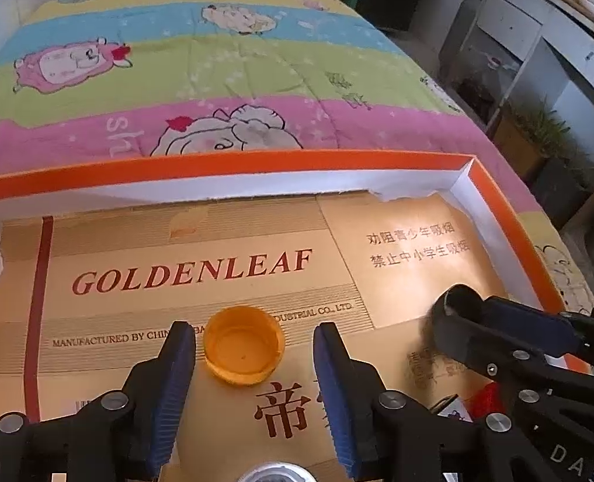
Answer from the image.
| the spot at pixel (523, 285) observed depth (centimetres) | 19.0 |
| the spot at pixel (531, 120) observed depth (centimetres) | 109.6 |
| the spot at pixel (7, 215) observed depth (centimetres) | 14.0 |
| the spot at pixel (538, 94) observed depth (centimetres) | 110.4 |
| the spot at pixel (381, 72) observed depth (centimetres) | 34.5 |
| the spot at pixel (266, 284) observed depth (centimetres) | 16.2 |
